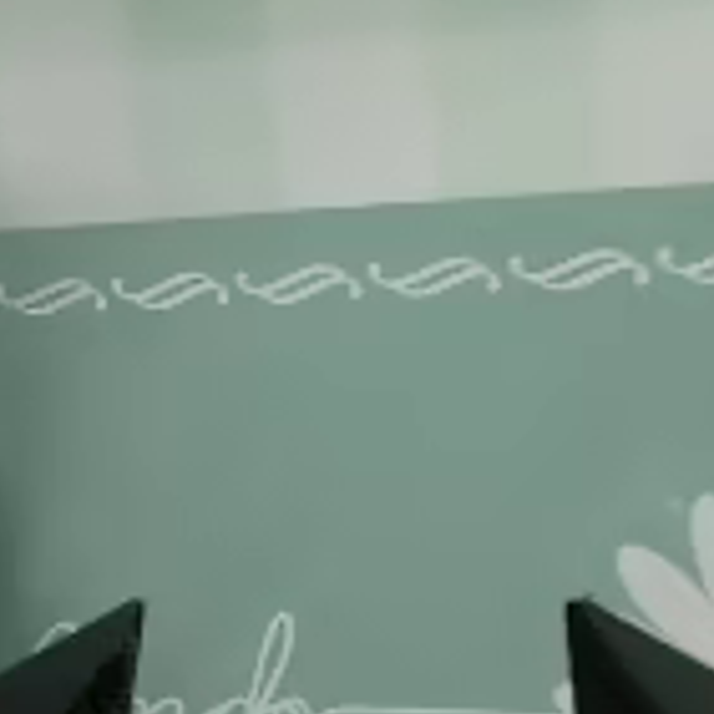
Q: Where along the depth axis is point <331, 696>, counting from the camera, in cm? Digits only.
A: 32.0
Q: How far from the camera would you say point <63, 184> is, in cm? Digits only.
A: 31.7
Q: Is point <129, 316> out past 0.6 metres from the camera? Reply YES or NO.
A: NO
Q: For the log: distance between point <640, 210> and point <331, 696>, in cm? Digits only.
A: 15.5
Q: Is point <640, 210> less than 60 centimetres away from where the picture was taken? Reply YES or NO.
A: YES
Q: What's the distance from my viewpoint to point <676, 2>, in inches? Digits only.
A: 10.9
